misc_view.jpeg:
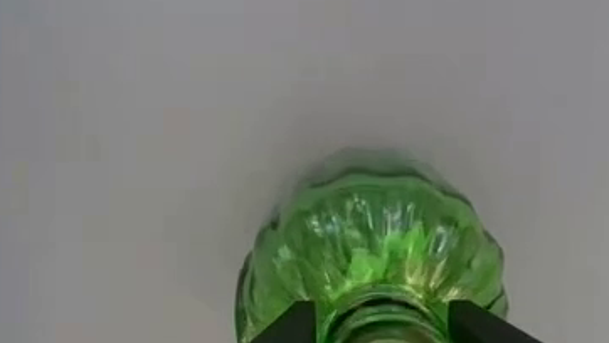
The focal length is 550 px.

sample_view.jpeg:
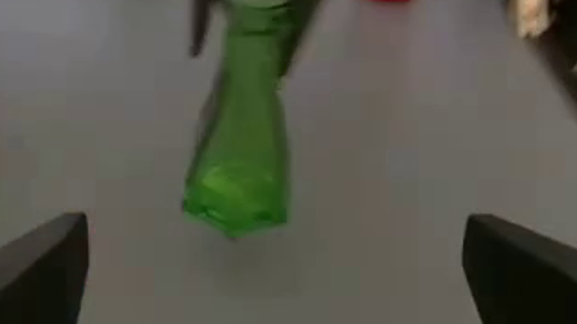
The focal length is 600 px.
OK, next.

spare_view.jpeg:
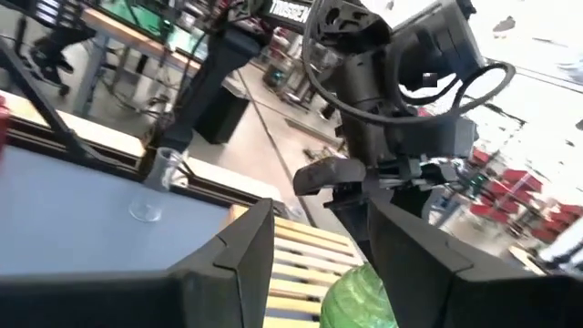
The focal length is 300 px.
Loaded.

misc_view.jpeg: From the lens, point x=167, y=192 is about 7 inches away.
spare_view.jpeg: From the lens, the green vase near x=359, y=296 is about 11 inches away.
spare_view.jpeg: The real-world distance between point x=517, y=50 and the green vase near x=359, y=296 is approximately 184 inches.
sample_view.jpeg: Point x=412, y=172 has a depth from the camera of 17 inches.
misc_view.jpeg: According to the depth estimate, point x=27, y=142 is 7 inches from the camera.
